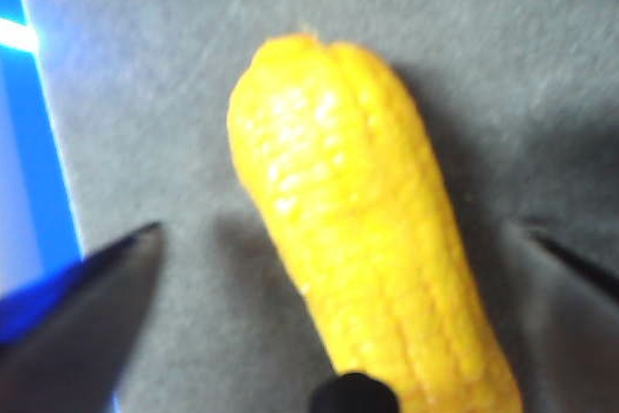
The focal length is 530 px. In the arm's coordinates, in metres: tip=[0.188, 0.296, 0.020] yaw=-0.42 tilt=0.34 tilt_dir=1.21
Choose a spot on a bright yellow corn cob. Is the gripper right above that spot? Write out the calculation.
Bright yellow corn cob: pixel (334, 159)
Where the gripper would land: (347, 236)
Offset right in the image ≈ -0.003 m
Offset up in the image ≈ 0.022 m
Image right, in the arm's axes = (cos(yaw), sin(yaw)) = (cos(-0.42), sin(-0.42)) = (0.913, -0.408)
Image up, in the arm's axes = (-sin(yaw), cos(yaw)) = (0.408, 0.913)
Move = offset right × image right + offset up × image up = -0.003 × (0.913, -0.408) + 0.022 × (0.408, 0.913) = (0.006, 0.021) m
New position = tip + move = (0.188, 0.296) + (0.006, 0.021) = (0.194, 0.317) m
Distance to move = √(0.006² + 0.021²) = 0.022 m
Lined up (within 0.02 m)? 0.022 ≥ 0.02, so no
